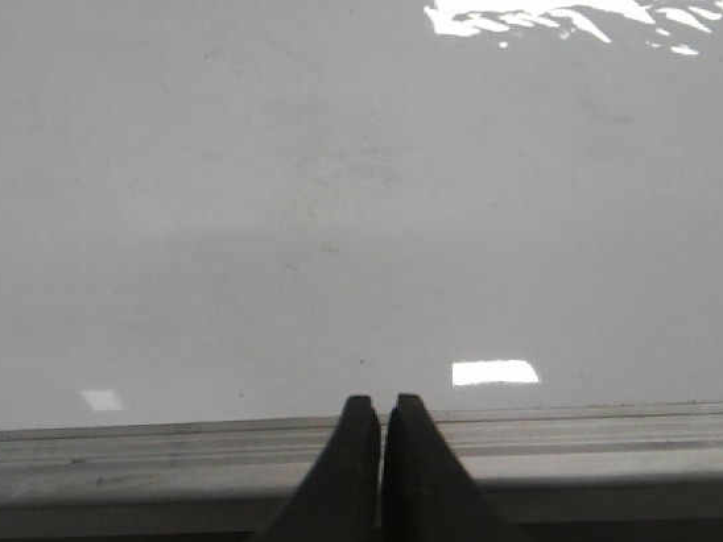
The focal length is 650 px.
the spot at (38, 251) camera distance: 18.8 centimeters
camera-to-spot at (505, 413) distance: 17.7 centimeters
the spot at (338, 119) depth from viewpoint: 18.7 centimeters
the spot at (282, 114) z distance from camera: 18.8 centimeters
the spot at (529, 169) camera range: 18.3 centimeters
sensor-to-spot at (722, 455) distance: 17.0 centimeters
